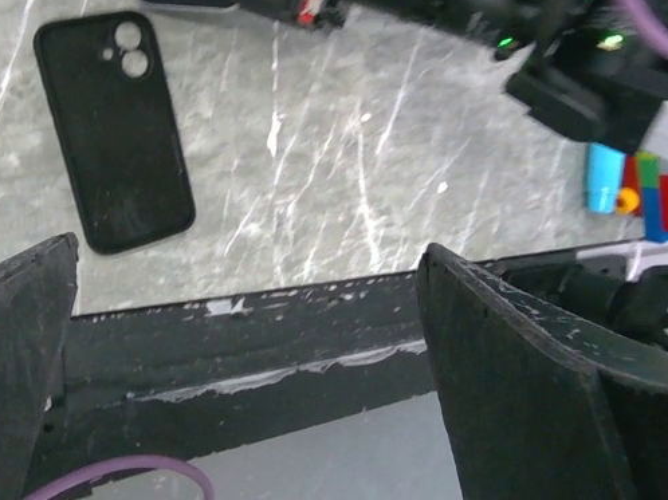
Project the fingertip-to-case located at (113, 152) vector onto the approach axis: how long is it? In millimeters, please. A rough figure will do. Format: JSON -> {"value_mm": 172}
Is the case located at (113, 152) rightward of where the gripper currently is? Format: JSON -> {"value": false}
